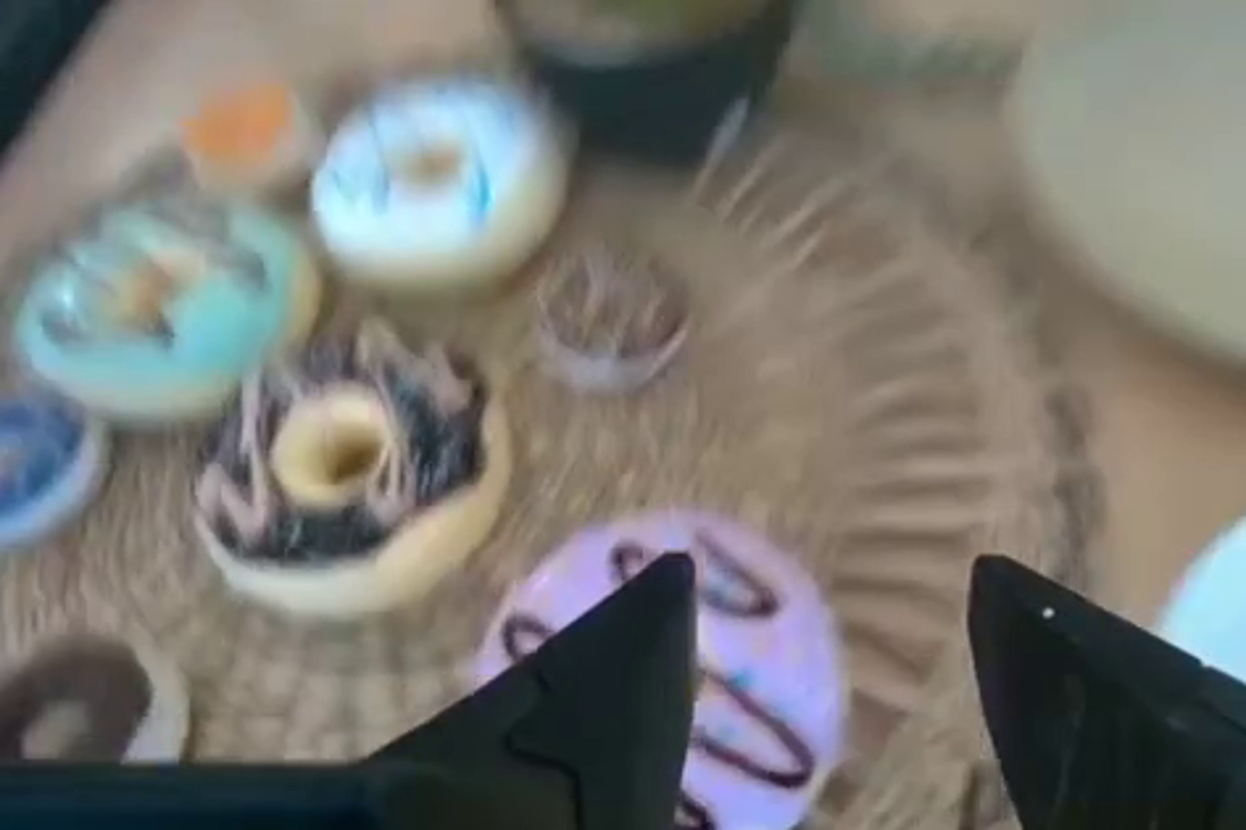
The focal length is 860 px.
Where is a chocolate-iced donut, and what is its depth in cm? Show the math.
Pixel: (359, 465)
Edge pixels: (206, 549), (494, 405)
Span in the image = √((494 − 206)² + (549 − 405)²) = 322 px
Real span ≈ 7.6 cm
Depth = focal length × real span ÷ span in the image = 860 × 7.6 ÷ 322 = 20.3 cm
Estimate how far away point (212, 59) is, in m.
0.369
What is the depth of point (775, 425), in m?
0.245
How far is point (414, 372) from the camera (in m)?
0.228
